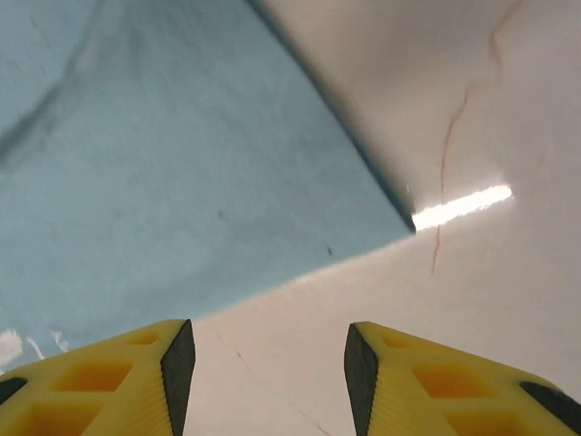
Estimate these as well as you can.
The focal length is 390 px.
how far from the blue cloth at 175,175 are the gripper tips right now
0.092 meters
